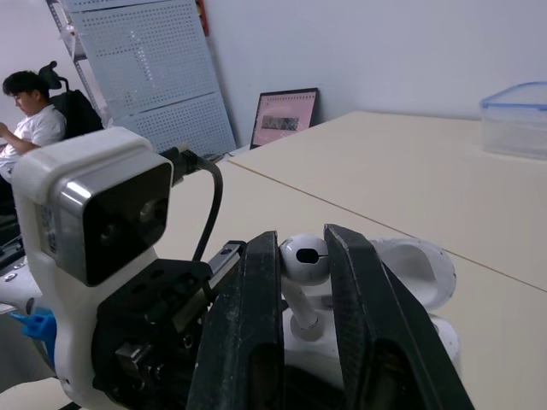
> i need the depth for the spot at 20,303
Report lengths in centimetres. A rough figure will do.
14 cm.
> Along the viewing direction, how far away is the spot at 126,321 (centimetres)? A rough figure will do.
11 cm.
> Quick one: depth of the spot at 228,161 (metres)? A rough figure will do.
0.72 m.
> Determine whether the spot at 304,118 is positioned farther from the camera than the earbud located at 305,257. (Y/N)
Y.
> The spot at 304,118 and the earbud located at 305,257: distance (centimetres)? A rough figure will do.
92 cm.
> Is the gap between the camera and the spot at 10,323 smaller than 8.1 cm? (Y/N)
N.
